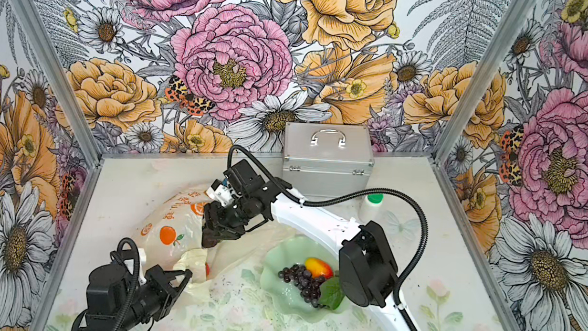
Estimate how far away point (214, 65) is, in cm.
103.7
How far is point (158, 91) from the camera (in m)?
1.099
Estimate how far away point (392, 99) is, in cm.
112.2
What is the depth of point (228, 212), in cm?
84.5
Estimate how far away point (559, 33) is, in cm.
80.5
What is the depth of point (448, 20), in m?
0.940
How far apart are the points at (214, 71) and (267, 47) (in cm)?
16.7
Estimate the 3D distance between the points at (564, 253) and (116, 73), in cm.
120.3
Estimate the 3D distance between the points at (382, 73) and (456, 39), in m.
0.202
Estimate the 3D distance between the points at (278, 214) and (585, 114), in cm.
65.9
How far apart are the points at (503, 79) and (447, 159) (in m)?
0.340
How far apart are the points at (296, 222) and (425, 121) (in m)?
0.752
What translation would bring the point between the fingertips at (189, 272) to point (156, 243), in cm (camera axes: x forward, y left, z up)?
5.7, 8.5, 5.2
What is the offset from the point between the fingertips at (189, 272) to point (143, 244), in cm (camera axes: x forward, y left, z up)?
5.5, 11.3, 5.0
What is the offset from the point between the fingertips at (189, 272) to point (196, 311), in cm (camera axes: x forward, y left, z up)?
12.0, 0.2, -12.3
